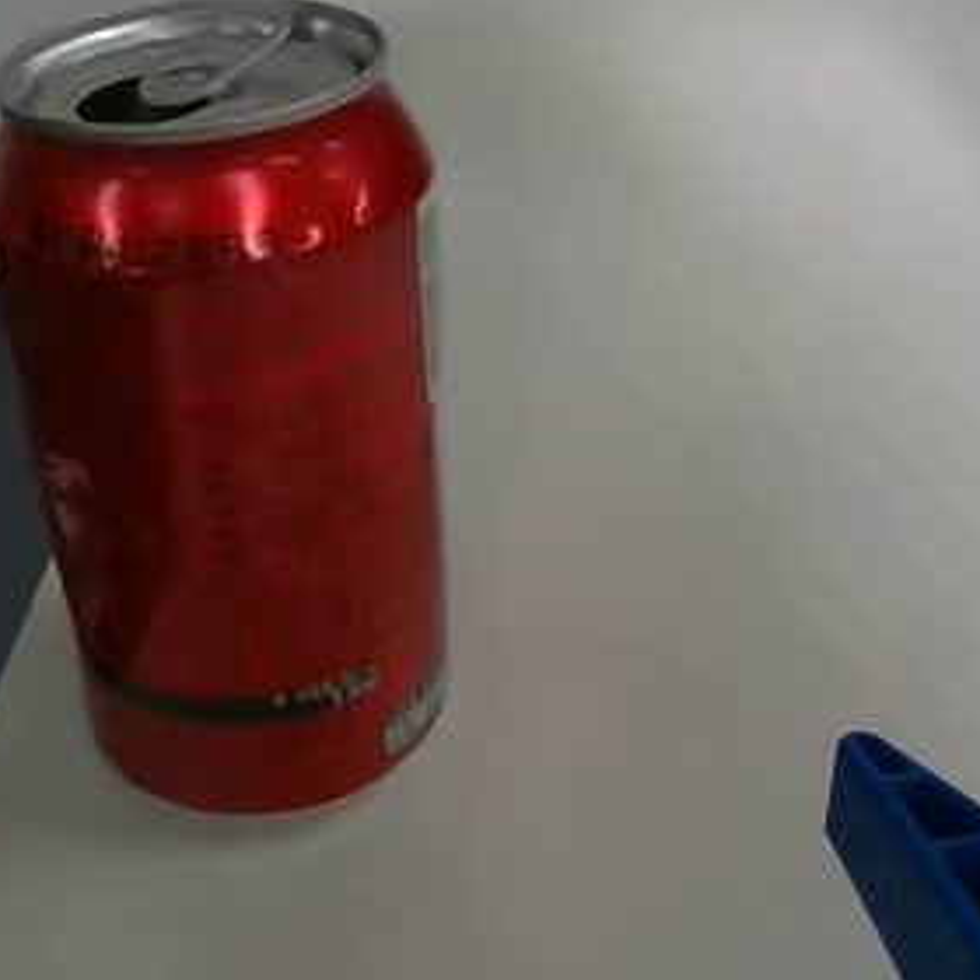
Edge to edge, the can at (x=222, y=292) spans 2.4 inches.
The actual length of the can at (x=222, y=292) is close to 5.2 inches.
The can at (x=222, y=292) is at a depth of 7.0 inches.
